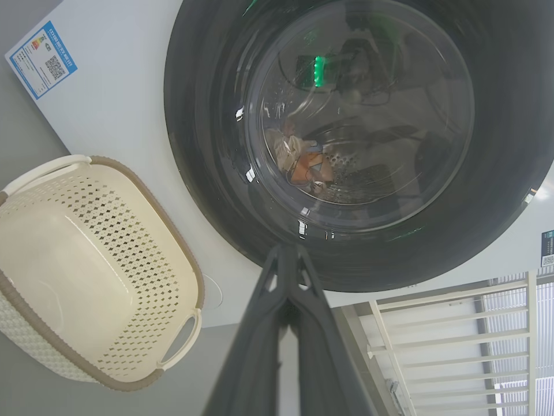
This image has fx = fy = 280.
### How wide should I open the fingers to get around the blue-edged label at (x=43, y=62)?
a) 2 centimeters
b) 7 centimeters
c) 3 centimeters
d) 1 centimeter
b)

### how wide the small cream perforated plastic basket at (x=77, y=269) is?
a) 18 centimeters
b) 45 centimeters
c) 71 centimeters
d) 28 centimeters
d)

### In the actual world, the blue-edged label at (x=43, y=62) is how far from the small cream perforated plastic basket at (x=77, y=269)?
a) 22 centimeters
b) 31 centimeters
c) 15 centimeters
b)

